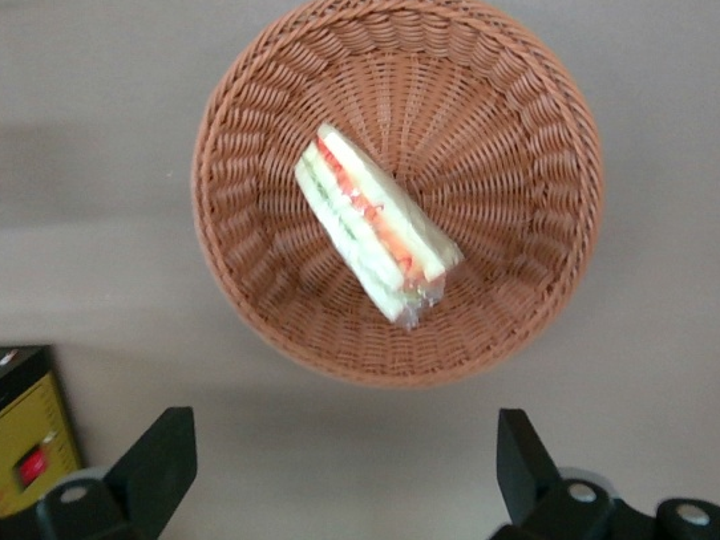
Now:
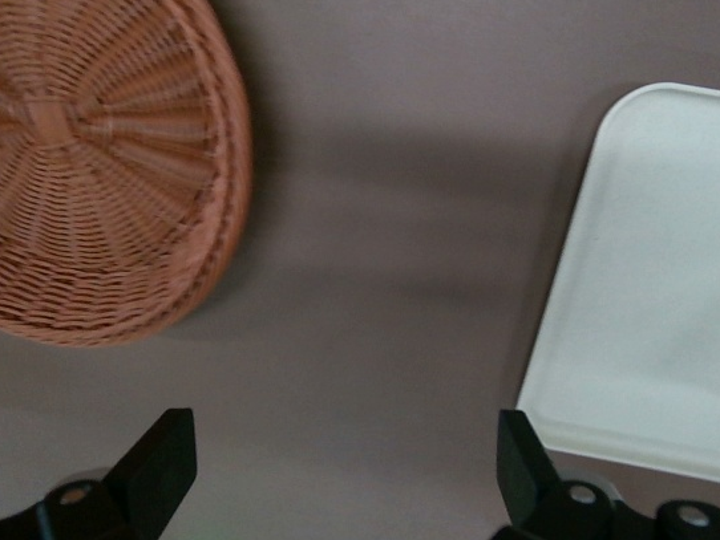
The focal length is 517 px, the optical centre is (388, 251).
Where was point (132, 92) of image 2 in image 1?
[465, 160]
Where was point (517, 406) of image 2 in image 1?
out of view
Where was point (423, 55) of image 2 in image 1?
[692, 81]
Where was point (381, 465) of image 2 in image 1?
[675, 435]
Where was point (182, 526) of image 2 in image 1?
out of view
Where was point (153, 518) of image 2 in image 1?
on the gripper
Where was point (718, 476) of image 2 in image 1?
out of view
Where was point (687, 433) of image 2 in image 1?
out of view
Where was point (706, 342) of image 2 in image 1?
out of view
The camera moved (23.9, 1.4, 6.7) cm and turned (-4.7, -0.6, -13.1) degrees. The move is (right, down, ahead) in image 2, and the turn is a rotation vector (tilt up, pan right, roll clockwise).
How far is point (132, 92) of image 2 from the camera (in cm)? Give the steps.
Same point in image 1: (465, 160)
Lens distortion: small
Without the rotation = (465, 160) rotated by (4.7, 0.6, 13.1) degrees = (496, 137)
Shift in x = 496 - 132 = 364 px
Pixels from centre = 496 - 388 = 108 px
Depth = (focal length · move right - pixels from centre · move ahead) / shift = (517 · 23.9 - 108 · 6.7) / 364 = (12356.3 - 723.6) / 364 = 11632.7 / 364 = 32.0 cm
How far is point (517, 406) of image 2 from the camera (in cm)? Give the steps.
Same point in image 1: out of view, so can't triangulate
Estimated depth ≈ 38.9 cm
